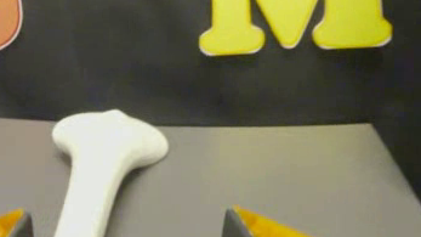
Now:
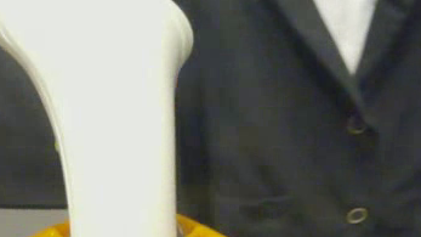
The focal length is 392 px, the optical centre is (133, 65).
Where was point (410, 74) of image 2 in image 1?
out of view
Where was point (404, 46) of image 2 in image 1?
out of view
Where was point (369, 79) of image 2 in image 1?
out of view
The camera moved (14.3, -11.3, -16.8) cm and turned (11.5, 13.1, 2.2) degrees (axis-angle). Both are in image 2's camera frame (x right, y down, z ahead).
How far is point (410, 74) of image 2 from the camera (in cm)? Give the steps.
Same point in image 1: out of view, so can't triangulate
Depth by eye ≈ 36.0 cm
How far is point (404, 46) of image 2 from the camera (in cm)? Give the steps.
Same point in image 1: out of view, so can't triangulate
Depth by eye ≈ 35.8 cm
